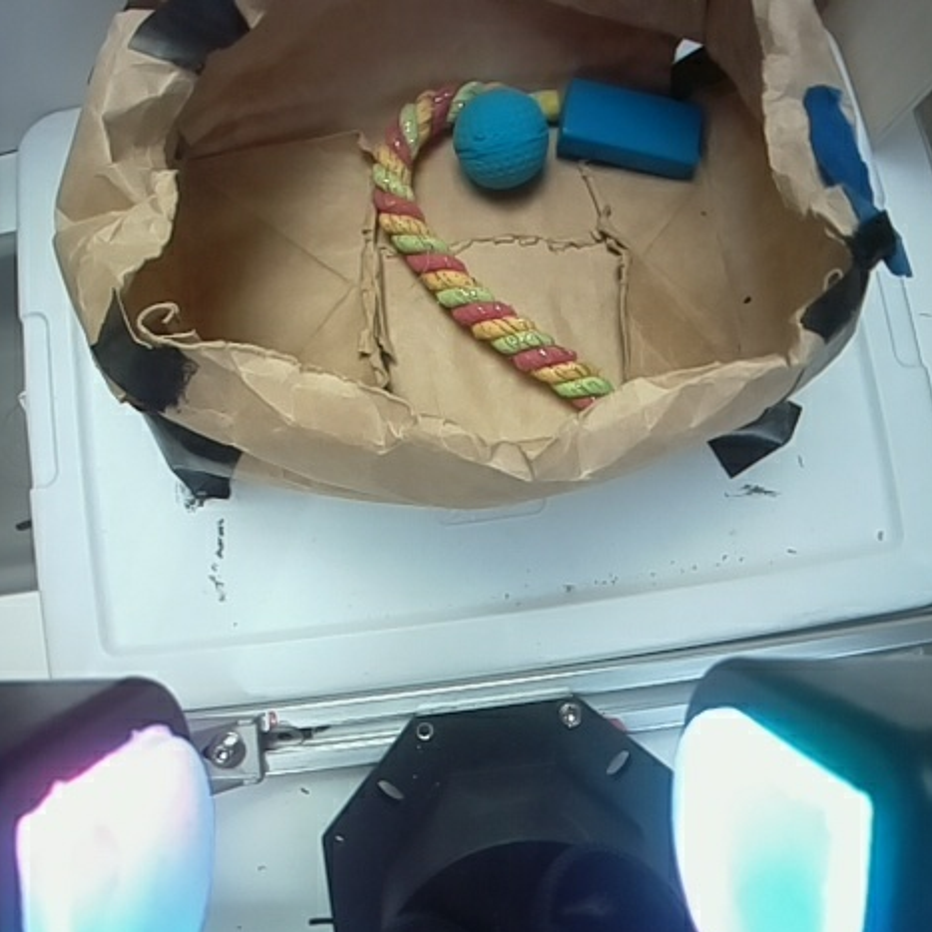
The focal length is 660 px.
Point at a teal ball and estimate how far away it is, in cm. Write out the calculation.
Location: (499, 128)
Edges: (500, 88), (500, 188)
Size in pixels = 188 − 88 = 100 px
Physical size ≈ 3.9 cm
Depth = focal length × physical size ÷ size in pixels = 660 × 3.9 ÷ 100 = 25.7 cm
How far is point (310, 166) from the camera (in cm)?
29.6
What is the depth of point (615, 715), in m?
0.268
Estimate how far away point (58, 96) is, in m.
0.301
